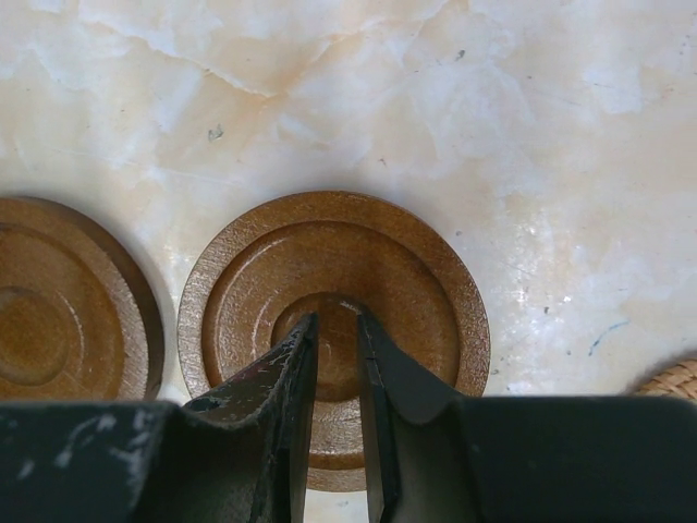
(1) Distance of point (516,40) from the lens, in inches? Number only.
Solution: 5.3
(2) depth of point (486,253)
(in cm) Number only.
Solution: 14.7
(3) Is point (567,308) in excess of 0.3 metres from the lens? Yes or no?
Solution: No
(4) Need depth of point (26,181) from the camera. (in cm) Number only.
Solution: 15.9
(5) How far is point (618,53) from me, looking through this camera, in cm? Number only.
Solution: 13.2
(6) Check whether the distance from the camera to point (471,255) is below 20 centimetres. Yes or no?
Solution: Yes
